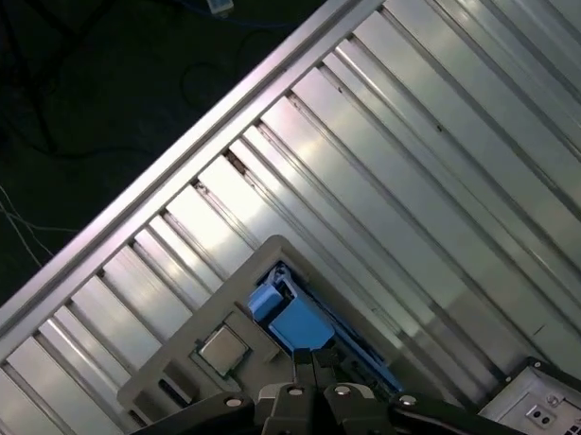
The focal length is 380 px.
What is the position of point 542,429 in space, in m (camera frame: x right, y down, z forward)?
(0.199, 0.168, 0.293)

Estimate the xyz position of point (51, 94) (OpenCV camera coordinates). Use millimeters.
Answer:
(-751, -388, 1168)

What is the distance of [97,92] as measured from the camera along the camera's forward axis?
1.172m

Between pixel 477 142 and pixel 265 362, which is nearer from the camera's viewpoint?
pixel 265 362

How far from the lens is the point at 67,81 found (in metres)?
1.170

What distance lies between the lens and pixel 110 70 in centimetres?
117.5

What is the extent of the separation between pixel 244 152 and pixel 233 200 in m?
0.046

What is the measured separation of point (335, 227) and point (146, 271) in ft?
0.586

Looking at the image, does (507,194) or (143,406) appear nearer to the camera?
(143,406)

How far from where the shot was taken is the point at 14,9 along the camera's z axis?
1152mm

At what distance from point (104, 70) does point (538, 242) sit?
1.259m

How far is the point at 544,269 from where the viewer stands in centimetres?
35.4

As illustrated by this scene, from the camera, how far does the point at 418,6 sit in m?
0.359

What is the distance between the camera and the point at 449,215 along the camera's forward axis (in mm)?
351

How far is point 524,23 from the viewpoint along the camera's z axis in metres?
0.361

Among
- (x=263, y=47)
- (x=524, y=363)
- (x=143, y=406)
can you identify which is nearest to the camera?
(x=143, y=406)

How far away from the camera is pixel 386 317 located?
0.346m

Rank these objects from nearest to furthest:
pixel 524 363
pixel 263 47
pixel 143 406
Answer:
1. pixel 143 406
2. pixel 524 363
3. pixel 263 47

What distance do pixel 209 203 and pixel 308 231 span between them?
3.76 inches

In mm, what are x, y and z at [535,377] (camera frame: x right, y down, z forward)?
(220, 144, 333)

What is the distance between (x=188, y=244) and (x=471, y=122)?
0.290 meters

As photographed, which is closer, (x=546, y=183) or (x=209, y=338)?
(x=209, y=338)

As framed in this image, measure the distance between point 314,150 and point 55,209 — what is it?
3.656 ft
